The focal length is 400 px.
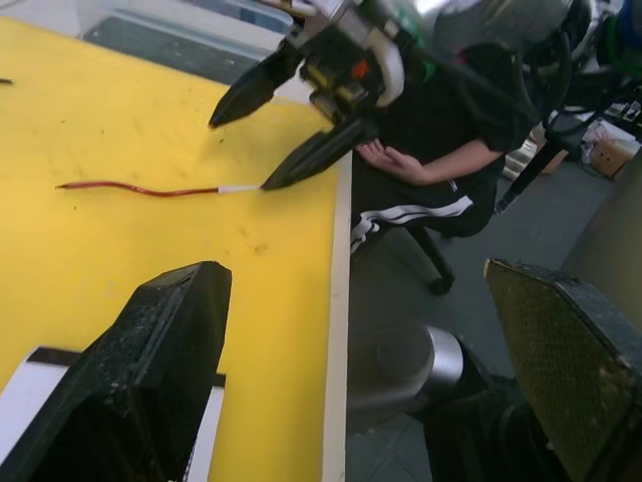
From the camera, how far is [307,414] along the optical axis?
0.614ft

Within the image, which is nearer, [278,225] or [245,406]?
[245,406]

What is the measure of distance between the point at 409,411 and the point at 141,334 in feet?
1.207

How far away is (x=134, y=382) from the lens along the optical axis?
0.057 meters

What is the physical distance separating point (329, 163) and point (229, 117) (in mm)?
80

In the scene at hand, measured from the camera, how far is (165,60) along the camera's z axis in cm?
38.3

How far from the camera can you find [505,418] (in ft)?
1.003

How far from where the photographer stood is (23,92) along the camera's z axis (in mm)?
294

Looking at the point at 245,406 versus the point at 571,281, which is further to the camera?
the point at 245,406

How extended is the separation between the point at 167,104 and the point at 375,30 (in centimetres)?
19.2

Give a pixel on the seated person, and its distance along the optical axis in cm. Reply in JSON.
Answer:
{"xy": [421, 166], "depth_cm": 92.7}

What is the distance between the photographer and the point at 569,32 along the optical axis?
1.027ft

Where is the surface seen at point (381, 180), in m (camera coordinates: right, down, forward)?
(0.144, -0.150, 0.942)

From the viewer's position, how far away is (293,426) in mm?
181

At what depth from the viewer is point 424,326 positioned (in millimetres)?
406

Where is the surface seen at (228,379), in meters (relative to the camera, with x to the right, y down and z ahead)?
(-0.044, 0.064, 0.187)

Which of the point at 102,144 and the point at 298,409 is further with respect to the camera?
the point at 102,144

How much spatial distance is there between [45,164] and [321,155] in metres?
0.176
